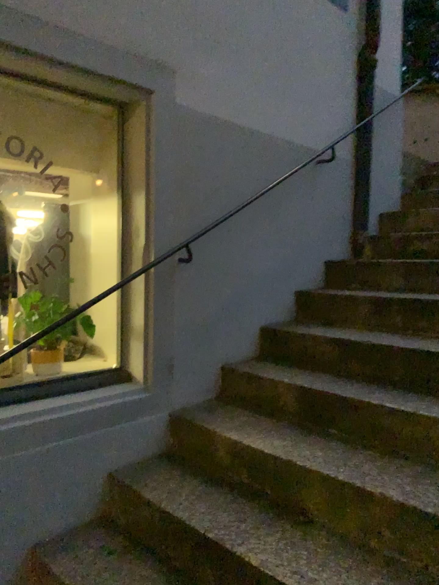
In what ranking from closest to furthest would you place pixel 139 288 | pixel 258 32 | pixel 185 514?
pixel 185 514, pixel 139 288, pixel 258 32

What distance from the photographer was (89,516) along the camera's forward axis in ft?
6.28

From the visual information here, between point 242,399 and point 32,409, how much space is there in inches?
38.1

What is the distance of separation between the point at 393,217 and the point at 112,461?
249 cm

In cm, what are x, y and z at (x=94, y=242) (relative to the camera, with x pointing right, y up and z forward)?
(-67, 23, 259)

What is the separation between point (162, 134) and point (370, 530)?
5.52 feet

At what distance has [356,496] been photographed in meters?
1.52

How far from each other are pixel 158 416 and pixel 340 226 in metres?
1.74

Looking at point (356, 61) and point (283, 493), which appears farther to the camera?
point (356, 61)

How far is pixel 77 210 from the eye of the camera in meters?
2.74

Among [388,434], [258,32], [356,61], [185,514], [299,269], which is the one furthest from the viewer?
[356,61]

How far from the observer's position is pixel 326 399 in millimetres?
1995

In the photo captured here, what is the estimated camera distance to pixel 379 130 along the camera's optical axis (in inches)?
135

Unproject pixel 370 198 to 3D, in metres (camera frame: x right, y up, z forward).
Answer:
(1.05, 0.60, 3.37)

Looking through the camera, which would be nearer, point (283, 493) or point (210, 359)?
point (283, 493)

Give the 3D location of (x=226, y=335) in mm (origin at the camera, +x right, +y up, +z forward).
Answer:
(39, -251, 2447)

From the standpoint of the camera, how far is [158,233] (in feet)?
6.93

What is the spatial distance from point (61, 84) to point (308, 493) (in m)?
1.81

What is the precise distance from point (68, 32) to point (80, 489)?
5.66ft

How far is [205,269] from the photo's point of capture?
232 centimetres

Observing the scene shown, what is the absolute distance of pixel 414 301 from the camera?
2.44 m

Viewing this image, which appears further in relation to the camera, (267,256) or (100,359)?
(267,256)

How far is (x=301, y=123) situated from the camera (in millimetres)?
2799
